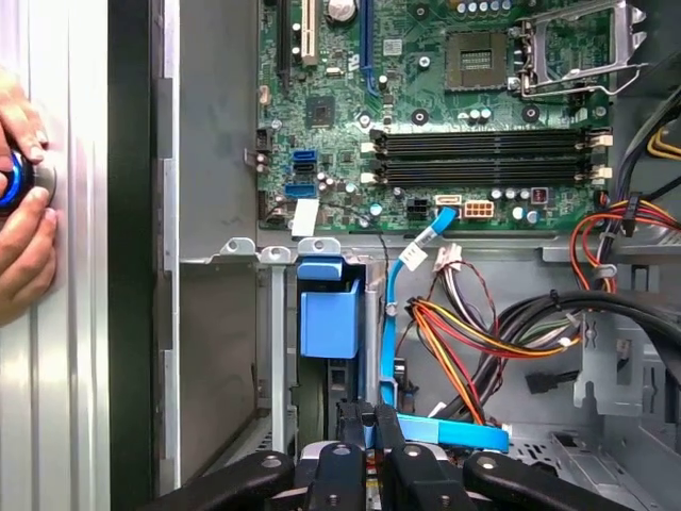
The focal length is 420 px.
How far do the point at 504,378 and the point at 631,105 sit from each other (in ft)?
0.69

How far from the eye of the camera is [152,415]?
6.46 inches

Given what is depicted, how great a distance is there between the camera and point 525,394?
306 millimetres

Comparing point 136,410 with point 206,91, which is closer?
point 136,410

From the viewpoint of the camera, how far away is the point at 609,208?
0.26 m

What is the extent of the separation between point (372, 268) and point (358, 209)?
118mm

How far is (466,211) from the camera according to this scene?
0.28m

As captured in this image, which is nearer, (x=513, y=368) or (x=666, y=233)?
(x=666, y=233)

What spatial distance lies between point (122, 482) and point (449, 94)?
0.29 m

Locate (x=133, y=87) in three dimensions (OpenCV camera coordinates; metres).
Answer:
(-0.080, -0.067, 0.161)

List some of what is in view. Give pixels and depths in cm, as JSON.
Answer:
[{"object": "disk", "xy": [327, 319], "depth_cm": 16.8}]

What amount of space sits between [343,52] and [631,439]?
12.49 inches

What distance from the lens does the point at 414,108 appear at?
0.30 meters

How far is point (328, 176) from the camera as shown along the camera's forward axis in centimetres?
30.8

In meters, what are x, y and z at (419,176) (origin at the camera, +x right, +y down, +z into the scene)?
(0.055, -0.059, 0.294)

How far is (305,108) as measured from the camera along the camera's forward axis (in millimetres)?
311

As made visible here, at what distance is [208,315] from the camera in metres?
0.24

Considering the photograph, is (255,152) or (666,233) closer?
(666,233)
